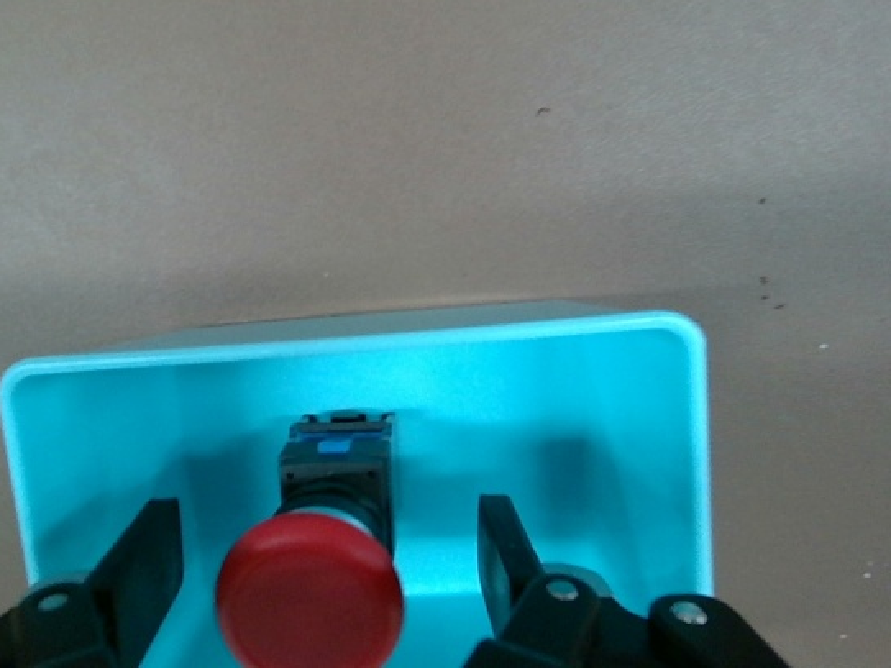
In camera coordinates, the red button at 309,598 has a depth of 121 millimeters.
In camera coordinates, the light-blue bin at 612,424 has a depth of 171 millimeters.
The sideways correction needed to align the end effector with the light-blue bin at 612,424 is 76 millimeters right.
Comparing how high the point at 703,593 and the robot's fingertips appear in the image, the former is lower.
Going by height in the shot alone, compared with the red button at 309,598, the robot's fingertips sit higher.
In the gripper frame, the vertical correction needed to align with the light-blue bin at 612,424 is 23 millimeters up.
